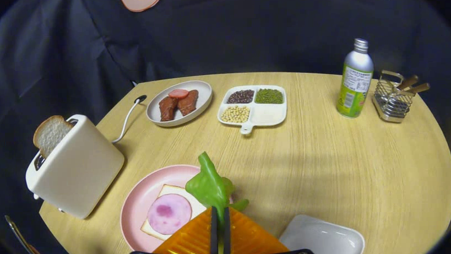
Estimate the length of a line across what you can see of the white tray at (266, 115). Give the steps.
True span ≈ 16.2 cm
Edge pixels: (218, 109), (286, 109)
Span in the image = 286 − 218 = 68 px
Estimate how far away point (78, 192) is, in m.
0.260
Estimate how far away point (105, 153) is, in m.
0.325
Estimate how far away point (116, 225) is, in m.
0.273
